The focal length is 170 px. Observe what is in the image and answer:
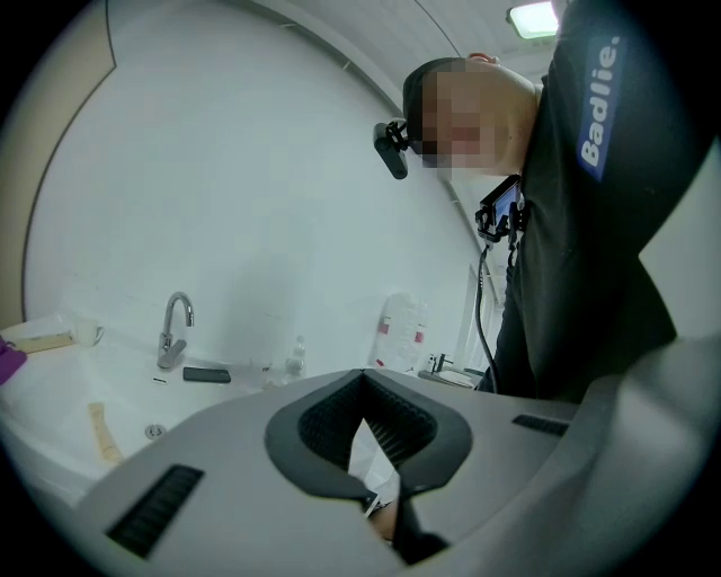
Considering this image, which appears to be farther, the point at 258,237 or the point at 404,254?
the point at 404,254

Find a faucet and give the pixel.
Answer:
(169, 352)

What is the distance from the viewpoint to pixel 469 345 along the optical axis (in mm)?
3108

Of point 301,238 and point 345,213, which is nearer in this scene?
point 301,238

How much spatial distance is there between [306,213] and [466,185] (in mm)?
2035

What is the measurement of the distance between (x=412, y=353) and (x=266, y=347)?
0.780 metres

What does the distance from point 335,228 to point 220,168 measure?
1.803ft

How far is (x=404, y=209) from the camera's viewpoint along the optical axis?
3.850 ft

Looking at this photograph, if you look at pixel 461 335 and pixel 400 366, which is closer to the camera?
pixel 400 366

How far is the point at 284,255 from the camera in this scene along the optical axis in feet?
2.128

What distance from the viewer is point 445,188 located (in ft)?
5.643

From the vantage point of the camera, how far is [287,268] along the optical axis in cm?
66.3

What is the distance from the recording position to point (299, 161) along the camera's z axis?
2.095 ft

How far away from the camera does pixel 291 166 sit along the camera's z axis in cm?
61.9

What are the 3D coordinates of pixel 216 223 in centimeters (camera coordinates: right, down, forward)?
(-49.9, -22.8, 46.5)

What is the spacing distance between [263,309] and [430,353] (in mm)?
1614

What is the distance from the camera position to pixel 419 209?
1.314 metres

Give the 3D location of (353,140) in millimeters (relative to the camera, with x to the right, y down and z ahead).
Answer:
(-44, -888, 821)
